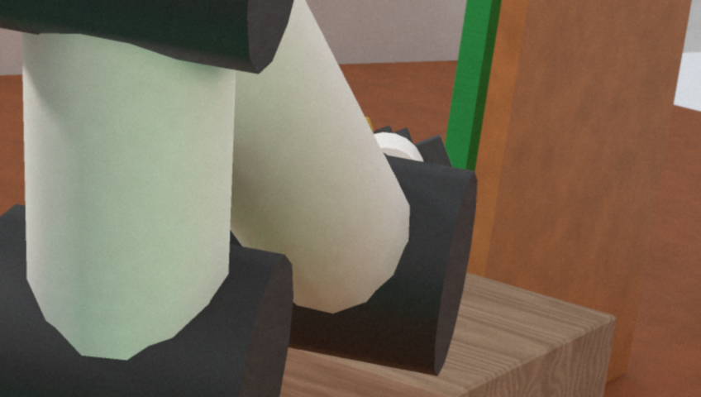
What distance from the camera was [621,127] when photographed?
3568 mm

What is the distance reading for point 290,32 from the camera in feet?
3.630

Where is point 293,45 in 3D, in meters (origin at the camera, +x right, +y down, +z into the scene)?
(-0.023, -0.061, 1.115)

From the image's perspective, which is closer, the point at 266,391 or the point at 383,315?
the point at 266,391

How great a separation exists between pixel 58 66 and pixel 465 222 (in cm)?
44.2

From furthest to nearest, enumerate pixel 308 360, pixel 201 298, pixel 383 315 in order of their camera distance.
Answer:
pixel 308 360 > pixel 383 315 > pixel 201 298

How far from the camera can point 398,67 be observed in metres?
5.496

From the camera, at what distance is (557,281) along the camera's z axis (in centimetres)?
350.9

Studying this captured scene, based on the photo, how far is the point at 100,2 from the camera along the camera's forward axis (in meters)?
0.984

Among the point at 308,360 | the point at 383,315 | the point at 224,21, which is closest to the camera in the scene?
the point at 224,21

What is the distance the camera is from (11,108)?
474.8cm

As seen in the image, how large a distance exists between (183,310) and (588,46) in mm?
2349

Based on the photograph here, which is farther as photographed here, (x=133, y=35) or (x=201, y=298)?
(x=201, y=298)

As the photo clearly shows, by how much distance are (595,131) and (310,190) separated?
229.2 cm

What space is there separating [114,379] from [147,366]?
1.4cm

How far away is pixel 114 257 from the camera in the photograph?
1070 mm

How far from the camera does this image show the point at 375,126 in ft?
16.371

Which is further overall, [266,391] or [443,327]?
[443,327]

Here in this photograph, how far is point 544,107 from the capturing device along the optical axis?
3.335 m

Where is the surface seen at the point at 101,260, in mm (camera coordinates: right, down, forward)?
(-96, 24, 1072)

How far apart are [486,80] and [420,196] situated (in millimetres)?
2116

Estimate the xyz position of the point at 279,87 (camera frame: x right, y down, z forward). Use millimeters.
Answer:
(-28, -45, 1123)

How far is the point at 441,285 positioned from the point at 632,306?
2415 mm
